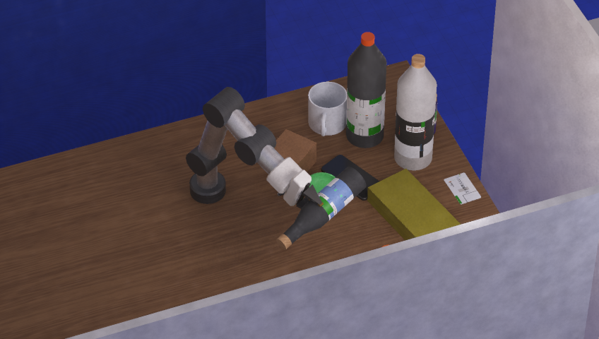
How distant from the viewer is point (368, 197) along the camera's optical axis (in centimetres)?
476.2

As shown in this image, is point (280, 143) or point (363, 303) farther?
point (280, 143)

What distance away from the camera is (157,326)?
3936 mm

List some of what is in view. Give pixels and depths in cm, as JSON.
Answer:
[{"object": "mug", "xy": [327, 108], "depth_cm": 485.8}, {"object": "bottle", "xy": [330, 207], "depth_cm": 450.6}]

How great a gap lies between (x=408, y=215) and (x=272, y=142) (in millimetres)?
368

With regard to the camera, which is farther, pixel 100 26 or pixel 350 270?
pixel 100 26

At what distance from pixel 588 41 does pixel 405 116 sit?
1.447 ft

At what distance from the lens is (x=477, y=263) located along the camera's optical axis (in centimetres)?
416.2

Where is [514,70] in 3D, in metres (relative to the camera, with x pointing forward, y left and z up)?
(5.090, -0.520, 0.240)

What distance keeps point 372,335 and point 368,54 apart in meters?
0.777

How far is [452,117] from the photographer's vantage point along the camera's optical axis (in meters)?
6.260

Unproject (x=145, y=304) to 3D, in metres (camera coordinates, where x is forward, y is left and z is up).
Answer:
(4.564, 0.333, -0.293)

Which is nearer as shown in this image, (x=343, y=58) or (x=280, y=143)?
(x=280, y=143)

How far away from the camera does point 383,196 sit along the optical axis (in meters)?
4.721

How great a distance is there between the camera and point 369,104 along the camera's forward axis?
4790mm

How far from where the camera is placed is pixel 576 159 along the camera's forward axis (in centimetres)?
486.5

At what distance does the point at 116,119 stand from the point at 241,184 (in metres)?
1.402

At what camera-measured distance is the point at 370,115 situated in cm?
481.5
